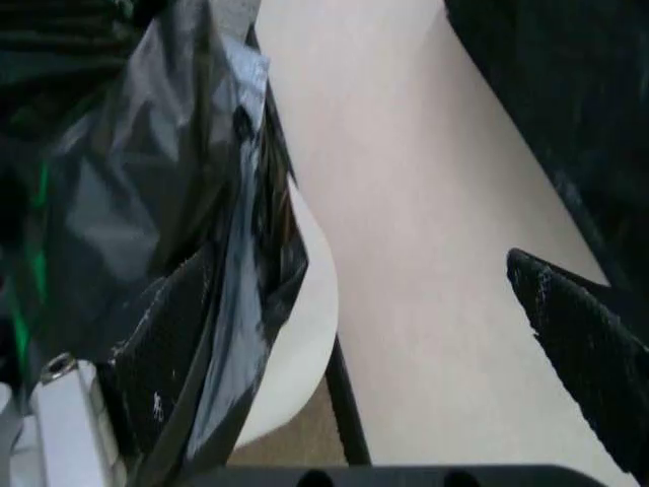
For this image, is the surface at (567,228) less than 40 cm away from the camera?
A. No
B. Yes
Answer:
B.
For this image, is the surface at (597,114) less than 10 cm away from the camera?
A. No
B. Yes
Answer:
A.
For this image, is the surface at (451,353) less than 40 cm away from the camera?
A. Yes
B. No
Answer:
A.
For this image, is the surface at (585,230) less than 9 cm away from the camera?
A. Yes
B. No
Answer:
B.
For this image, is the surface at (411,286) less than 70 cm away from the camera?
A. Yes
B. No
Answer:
A.
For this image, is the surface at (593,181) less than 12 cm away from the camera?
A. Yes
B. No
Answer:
B.
